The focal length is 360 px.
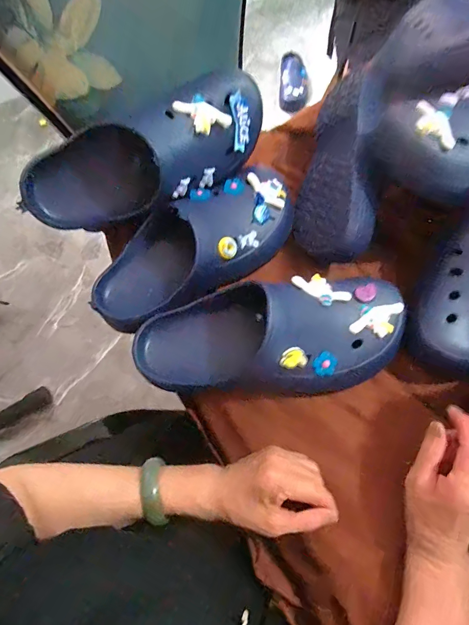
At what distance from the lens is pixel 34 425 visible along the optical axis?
38.01 inches

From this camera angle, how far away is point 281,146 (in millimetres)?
563

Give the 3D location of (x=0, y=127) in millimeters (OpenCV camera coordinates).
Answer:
(-878, -693, 1360)

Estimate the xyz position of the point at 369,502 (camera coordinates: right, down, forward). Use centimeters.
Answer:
(13.7, 19.2, 36.7)

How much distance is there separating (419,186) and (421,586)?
1.257 feet

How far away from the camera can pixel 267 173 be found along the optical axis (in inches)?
20.16

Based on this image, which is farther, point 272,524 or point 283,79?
point 283,79

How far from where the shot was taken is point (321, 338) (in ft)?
1.239

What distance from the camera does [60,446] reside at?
0.574 meters

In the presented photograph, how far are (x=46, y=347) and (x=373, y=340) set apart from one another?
3.198ft

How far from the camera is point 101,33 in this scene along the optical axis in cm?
41.3

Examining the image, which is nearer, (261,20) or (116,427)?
(116,427)

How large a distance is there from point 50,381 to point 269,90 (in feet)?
4.397

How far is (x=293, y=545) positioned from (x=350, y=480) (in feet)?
0.289

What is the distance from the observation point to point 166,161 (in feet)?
1.340

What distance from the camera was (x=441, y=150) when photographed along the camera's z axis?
367 mm

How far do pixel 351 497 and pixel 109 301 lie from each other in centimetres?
34.9

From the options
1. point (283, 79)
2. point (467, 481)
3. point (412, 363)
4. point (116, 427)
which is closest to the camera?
point (467, 481)

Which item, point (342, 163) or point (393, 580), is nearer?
point (393, 580)

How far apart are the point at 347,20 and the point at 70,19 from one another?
0.600 metres

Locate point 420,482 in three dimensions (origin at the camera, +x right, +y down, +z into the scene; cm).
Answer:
(17.0, 15.6, 33.2)

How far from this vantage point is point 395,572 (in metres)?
0.345

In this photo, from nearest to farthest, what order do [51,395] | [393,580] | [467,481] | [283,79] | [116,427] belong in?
[467,481] → [393,580] → [116,427] → [51,395] → [283,79]
